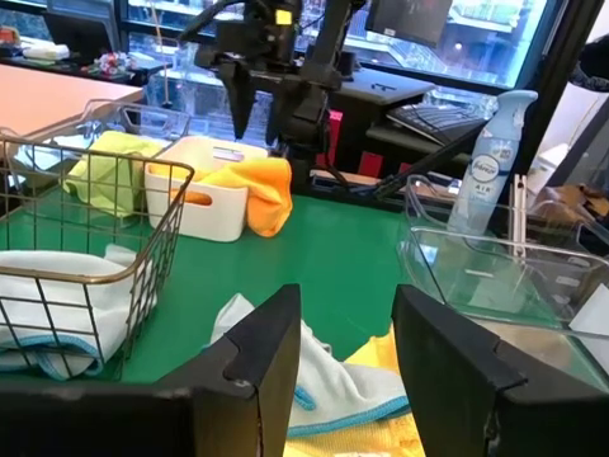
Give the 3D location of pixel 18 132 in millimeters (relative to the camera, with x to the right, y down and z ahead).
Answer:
(-527, -177, 743)

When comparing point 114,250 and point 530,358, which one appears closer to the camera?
point 530,358

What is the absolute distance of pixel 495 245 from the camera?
460 mm

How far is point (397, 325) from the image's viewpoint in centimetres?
9.9

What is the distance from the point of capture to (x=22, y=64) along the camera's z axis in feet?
5.910

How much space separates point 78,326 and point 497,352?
11.87 inches

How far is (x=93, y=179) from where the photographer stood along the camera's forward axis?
507mm

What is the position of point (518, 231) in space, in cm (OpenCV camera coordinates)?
(34.3, 0.5, 66.2)

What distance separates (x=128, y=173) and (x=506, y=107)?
520 mm

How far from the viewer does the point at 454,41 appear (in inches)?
129.65

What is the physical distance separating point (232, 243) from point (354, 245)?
0.180 meters

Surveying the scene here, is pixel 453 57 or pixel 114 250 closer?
pixel 114 250

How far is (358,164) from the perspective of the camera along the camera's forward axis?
108.4cm

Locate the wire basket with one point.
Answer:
[42,241]

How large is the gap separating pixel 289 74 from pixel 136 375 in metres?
0.355

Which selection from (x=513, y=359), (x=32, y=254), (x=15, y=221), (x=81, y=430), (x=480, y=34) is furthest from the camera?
(x=480, y=34)

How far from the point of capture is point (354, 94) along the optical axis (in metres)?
1.006

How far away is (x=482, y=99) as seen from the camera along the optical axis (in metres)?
3.460
